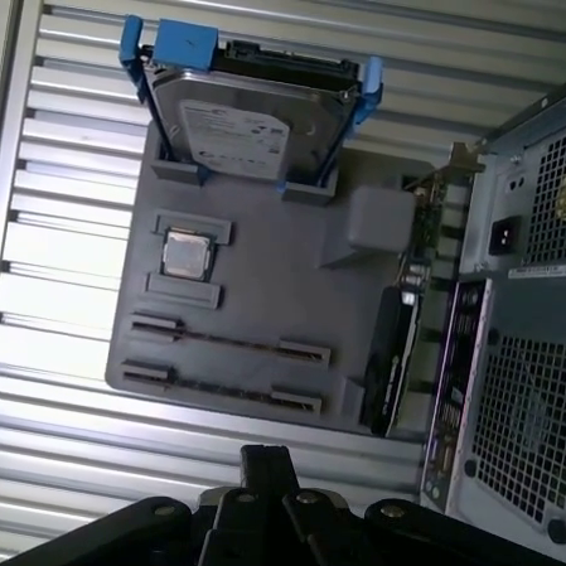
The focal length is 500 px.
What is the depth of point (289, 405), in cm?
35.3
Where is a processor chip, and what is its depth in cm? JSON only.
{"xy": [188, 257], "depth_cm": 36.2}
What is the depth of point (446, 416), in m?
0.345
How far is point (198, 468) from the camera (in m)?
0.378
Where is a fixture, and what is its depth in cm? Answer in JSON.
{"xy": [332, 304], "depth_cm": 36.7}
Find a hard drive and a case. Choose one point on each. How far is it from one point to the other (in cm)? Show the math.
Hard drive: pixel (250, 119), depth ~ 25.8 cm
Case: pixel (543, 317), depth ~ 25.7 cm
Gap across the image ~ 18.4 cm
Depth gap = 25.8 - 25.7 = 0.1 cm
Straight-line distance = sqrt(gap across the image**2 + depth gap**2) = sqrt(18.4**2 + 0.1**2) = 18.4 cm
